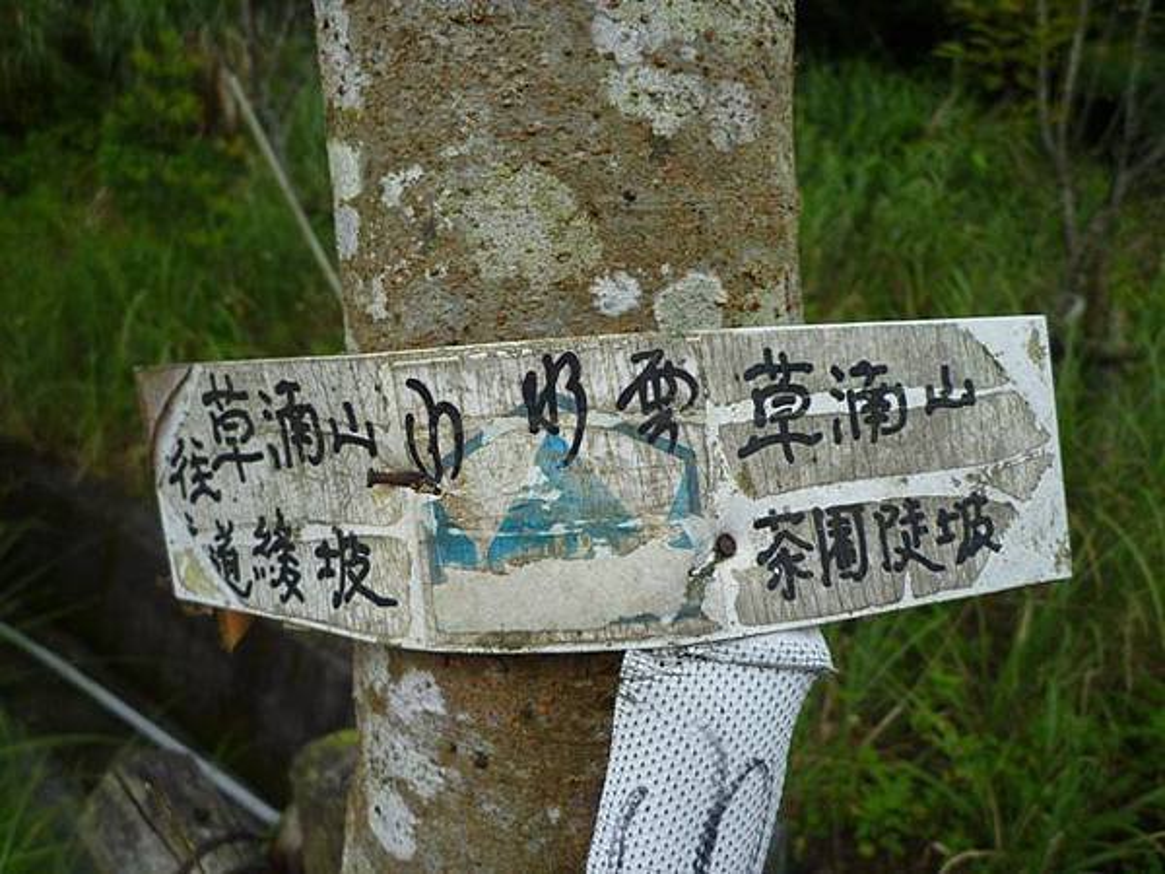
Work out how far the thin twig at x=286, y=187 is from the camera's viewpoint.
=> 1.69 m.
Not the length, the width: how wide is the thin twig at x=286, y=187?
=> 0.01 m.
